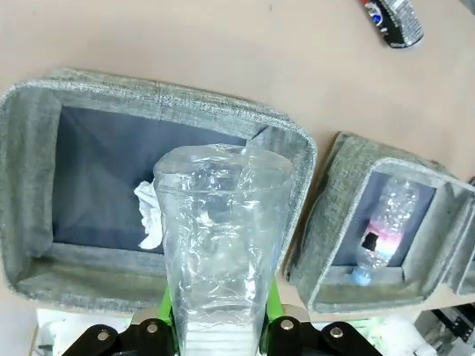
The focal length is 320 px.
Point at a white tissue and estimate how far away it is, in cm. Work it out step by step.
Position in the image: (143, 192)
Opposite edges: (145, 181), (151, 249)
Size in pixels = sqrt((151 - 145)^2 + (249 - 181)^2) = 68 px
Real size ≈ 7.2 cm
Distance = focal length * real size / size in pixels = 320 * 7.2 / 68 = 33.9 cm
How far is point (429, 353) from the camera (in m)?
0.628
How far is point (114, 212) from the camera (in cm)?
35.6
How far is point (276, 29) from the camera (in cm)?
30.5
